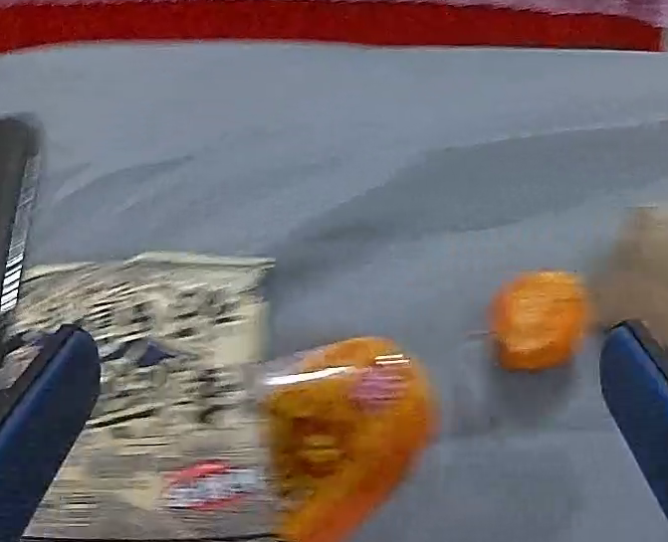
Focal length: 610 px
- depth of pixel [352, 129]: 29.7 cm.
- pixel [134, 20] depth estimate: 108.2 cm.
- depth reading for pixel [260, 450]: 17.3 cm.
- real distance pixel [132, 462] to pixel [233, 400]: 3.6 cm.
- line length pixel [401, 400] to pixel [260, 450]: 5.3 cm.
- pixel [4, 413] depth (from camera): 8.2 cm.
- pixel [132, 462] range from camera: 16.8 cm.
